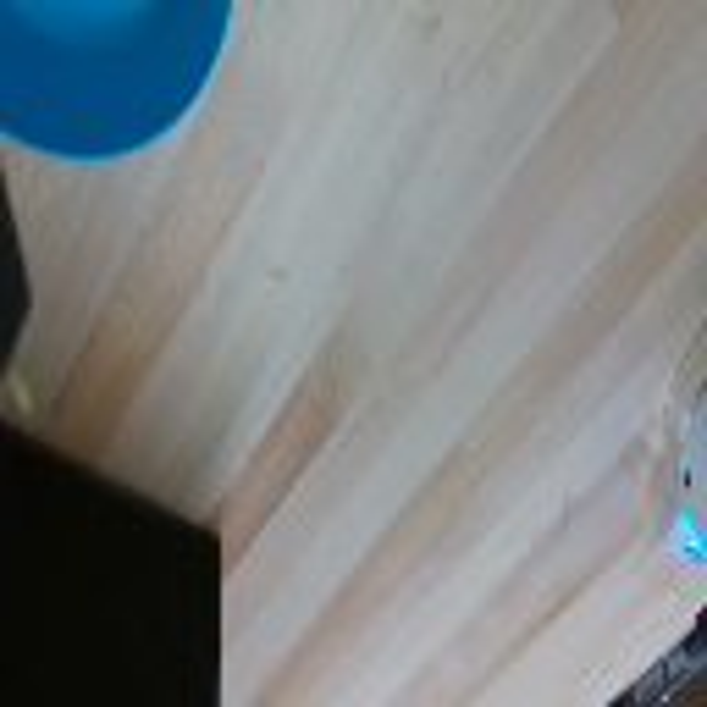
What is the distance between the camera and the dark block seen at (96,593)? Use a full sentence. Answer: The camera sees the dark block seen at (96,593) at a depth of 32.5cm.
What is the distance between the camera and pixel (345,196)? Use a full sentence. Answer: The camera sees pixel (345,196) at a depth of 32.4cm.
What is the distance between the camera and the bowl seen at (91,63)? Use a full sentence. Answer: The camera sees the bowl seen at (91,63) at a depth of 27.1cm.
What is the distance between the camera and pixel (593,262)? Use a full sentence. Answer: The camera sees pixel (593,262) at a depth of 35.4cm.
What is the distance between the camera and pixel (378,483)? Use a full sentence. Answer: The camera sees pixel (378,483) at a depth of 40.7cm.
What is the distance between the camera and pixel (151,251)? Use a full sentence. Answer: The camera sees pixel (151,251) at a depth of 32.6cm.
